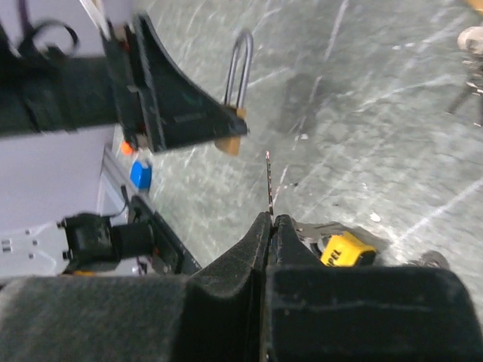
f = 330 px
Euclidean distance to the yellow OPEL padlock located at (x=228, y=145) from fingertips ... 0.174m
